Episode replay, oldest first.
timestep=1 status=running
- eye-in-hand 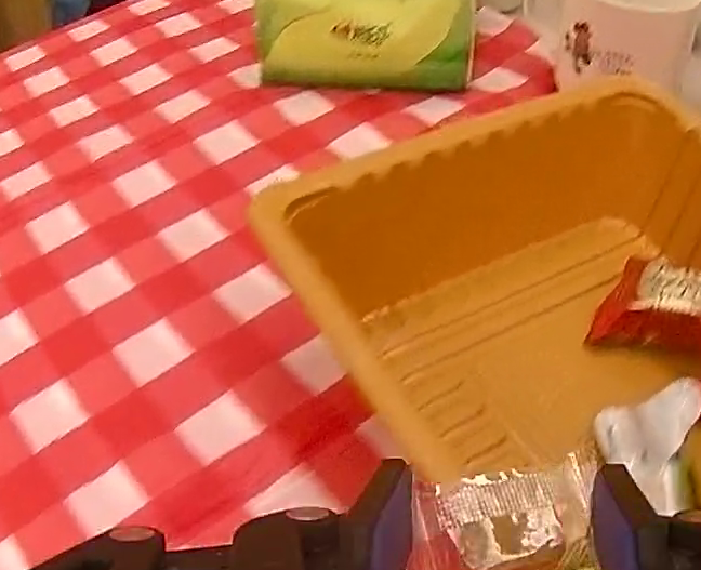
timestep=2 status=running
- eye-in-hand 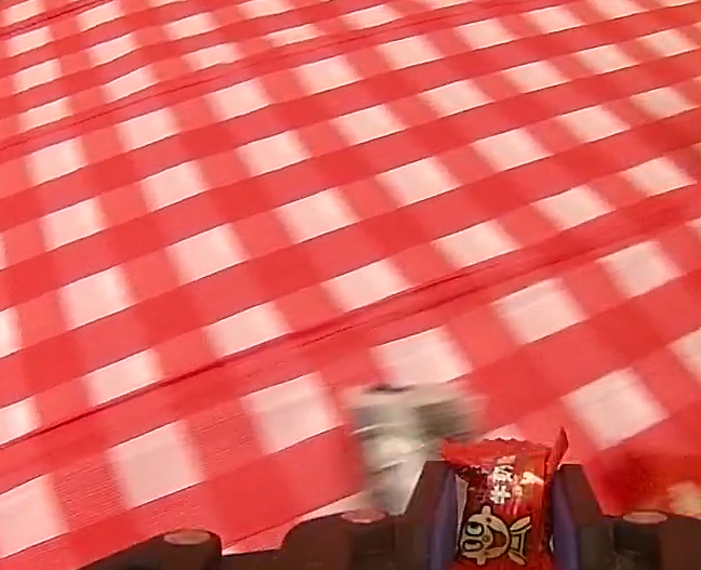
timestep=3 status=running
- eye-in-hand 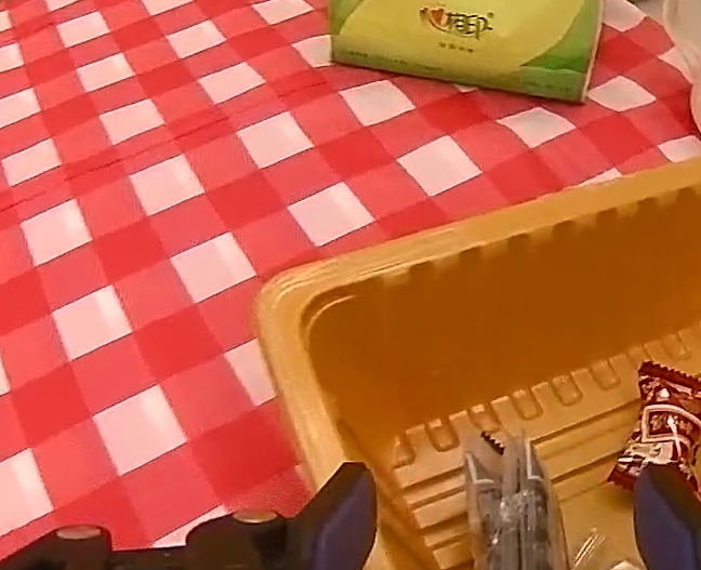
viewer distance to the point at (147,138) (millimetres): 381
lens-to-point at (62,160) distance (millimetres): 376
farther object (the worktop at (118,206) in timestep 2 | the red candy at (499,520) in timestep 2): worktop
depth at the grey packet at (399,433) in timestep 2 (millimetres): 272
